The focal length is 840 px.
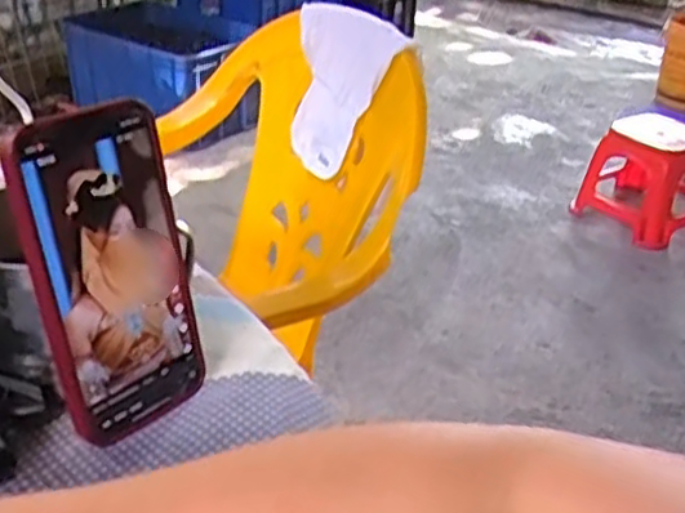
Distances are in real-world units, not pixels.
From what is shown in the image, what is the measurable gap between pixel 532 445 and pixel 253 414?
0.17m

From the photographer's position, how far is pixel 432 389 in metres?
1.65

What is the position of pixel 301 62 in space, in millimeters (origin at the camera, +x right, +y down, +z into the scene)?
(-49, -231, 1004)

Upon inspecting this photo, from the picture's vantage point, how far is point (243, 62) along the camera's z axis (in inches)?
42.21

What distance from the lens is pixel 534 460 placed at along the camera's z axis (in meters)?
0.32

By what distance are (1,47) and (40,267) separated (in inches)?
75.32

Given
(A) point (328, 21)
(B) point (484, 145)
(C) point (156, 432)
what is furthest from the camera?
(B) point (484, 145)

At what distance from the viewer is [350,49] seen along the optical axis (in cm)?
92.9

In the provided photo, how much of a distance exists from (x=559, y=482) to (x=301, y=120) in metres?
0.79

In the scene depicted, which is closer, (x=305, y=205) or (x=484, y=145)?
(x=305, y=205)

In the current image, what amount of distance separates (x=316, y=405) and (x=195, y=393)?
0.07 metres

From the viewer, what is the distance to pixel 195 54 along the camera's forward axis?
1949 millimetres

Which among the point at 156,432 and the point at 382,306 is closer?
the point at 156,432

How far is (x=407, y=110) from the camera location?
2.827 ft

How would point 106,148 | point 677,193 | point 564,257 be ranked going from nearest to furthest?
point 106,148 < point 564,257 < point 677,193

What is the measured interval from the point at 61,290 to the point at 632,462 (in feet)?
0.84

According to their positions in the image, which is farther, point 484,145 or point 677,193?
point 677,193

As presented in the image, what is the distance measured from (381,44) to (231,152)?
125.5 cm

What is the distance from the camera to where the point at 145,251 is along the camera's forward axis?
0.42m

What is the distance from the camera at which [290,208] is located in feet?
3.64

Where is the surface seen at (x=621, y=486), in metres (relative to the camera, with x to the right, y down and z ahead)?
(0.102, 0.085, 0.304)

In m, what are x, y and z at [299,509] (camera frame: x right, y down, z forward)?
(-0.015, 0.091, 0.304)

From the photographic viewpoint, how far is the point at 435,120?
2278 millimetres
